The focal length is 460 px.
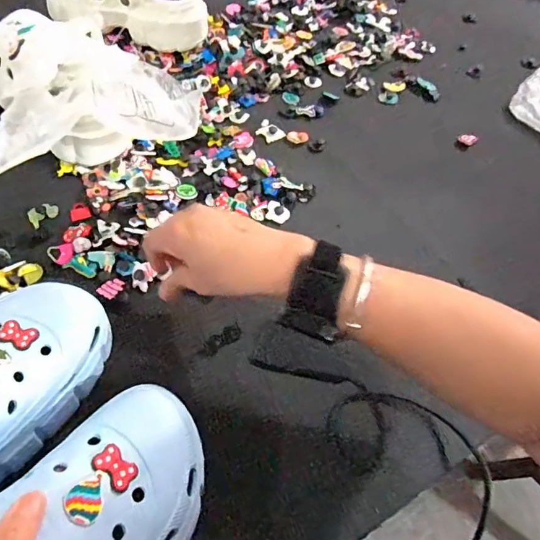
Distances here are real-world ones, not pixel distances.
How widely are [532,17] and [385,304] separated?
0.85m

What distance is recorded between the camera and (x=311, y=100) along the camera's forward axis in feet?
2.16

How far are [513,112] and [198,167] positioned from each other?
18.21 inches

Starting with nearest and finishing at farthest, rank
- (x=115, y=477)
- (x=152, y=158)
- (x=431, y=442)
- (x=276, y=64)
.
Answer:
1. (x=115, y=477)
2. (x=431, y=442)
3. (x=152, y=158)
4. (x=276, y=64)

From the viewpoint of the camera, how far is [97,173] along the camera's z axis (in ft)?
1.74

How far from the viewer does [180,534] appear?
31.5cm

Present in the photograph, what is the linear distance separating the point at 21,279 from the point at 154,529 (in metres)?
0.27

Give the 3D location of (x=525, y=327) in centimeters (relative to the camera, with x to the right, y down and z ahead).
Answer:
(16.7, 3.7, 33.8)

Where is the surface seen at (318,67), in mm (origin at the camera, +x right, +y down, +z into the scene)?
(71, -310, 704)

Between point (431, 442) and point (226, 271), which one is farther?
point (431, 442)

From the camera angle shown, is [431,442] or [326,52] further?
[326,52]

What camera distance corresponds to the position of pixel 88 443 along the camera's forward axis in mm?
305

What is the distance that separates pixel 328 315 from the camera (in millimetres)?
338

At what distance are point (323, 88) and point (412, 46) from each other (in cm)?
20.0

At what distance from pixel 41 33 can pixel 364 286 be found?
0.47m

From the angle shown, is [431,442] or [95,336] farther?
[431,442]

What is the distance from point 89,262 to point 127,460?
0.22 meters

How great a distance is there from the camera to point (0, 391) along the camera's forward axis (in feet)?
0.97

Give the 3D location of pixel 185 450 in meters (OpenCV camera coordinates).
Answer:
(-0.060, 0.125, 0.328)

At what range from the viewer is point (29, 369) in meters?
0.32

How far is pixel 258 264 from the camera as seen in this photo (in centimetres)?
34.5

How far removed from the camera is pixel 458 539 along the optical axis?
1106mm

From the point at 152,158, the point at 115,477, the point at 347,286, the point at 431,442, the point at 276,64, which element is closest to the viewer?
the point at 115,477
